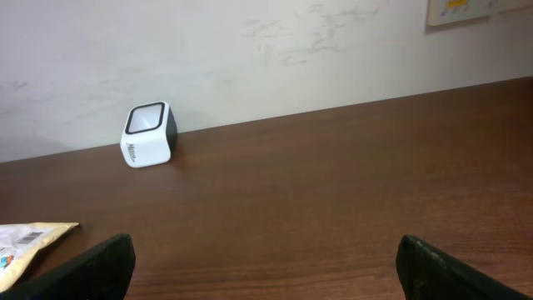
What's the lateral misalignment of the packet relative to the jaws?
It's 0.298 m left.
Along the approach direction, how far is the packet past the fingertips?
Around 0.183 m forward.
